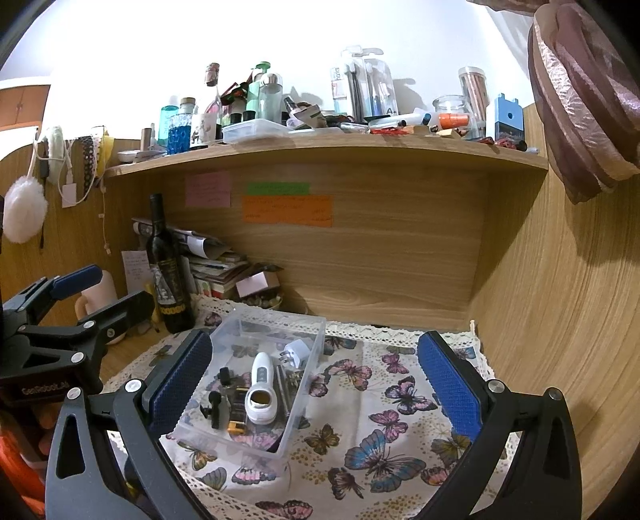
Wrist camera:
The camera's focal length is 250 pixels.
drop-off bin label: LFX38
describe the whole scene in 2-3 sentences A wooden desk nook has a lace-edged printed cloth on it, holding a clear bin with small gadgets inside. A dark bottle and a stack of papers stand toward the back left, and the curved shelf above is crowded with bottles, jars and other small things. Black gripper jaws with blue pads come in from the bottom of the frame.
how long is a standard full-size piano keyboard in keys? 88 keys
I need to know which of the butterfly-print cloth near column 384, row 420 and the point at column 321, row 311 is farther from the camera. The point at column 321, row 311
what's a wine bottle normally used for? It's for storing and pouring wine.
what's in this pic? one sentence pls A gripper with blue pads is over a clear plastic bin of small items on a patterned cloth, with a cluttered curved wooden shelf behind it.
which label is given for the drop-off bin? LFX38
